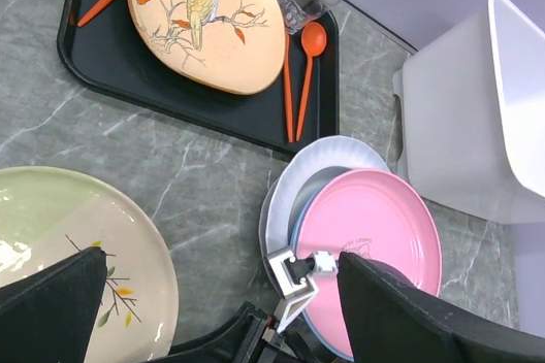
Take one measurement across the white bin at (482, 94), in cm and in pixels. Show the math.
Physical size ~ 31.2 cm
Edge pixels: (481, 11), (481, 217)
Size in the image = 217 - 11 = 206 px
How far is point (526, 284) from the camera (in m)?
0.783
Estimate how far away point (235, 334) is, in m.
0.293
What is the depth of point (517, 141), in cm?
75.6
